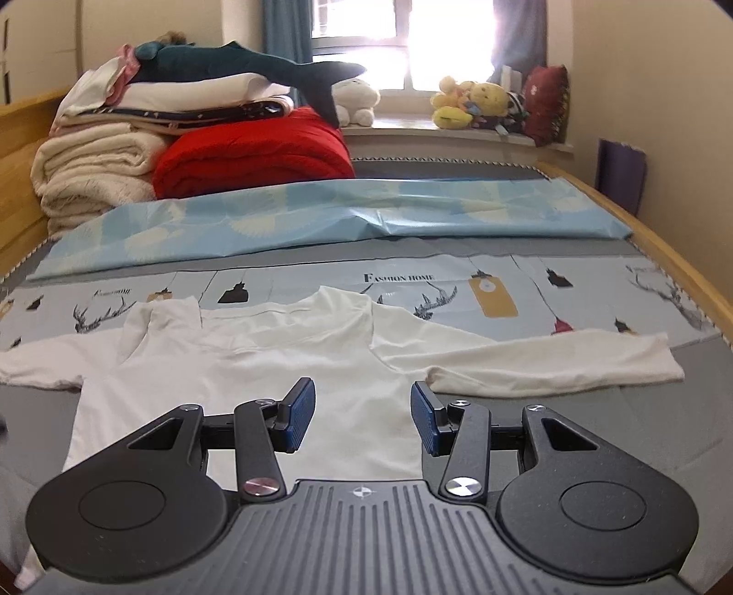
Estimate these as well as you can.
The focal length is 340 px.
real distance the folded pale-blue cover near [321, 215] to the printed light-blue sheet near [458, 293] (mm) = 382
sensor-to-folded pale-blue cover near [321, 215] distance (mm) = 778
the printed light-blue sheet near [458, 293] camera distance (mm) = 571
range to the shirt near [275, 362] (mm) = 452
more remote of the spot at [534, 188] and the spot at [119, 413] = spot at [534, 188]
